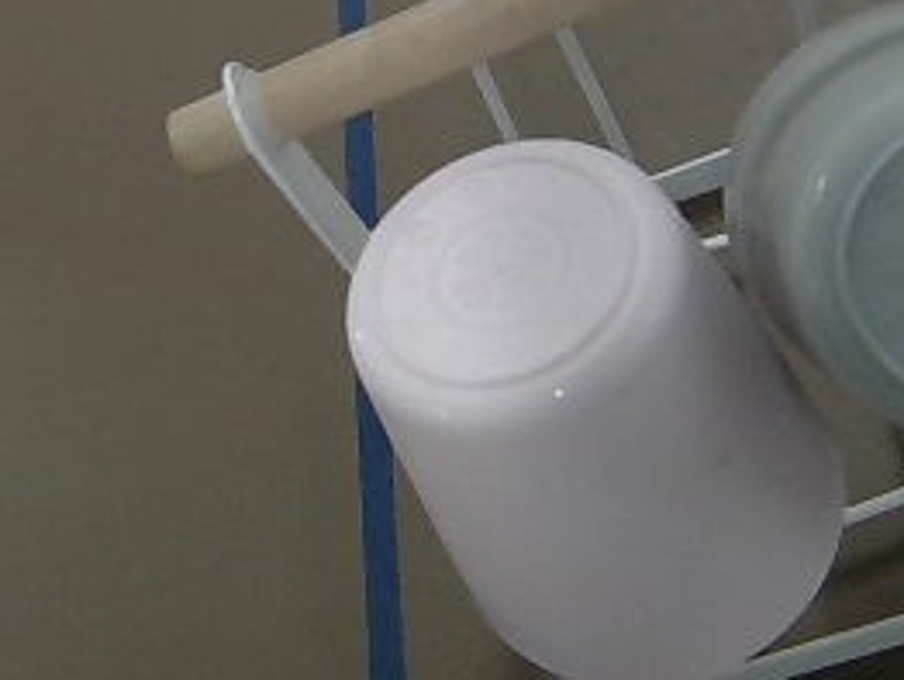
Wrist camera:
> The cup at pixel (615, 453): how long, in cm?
10.2
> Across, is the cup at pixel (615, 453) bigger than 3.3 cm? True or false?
true
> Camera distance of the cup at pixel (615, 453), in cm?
24.5
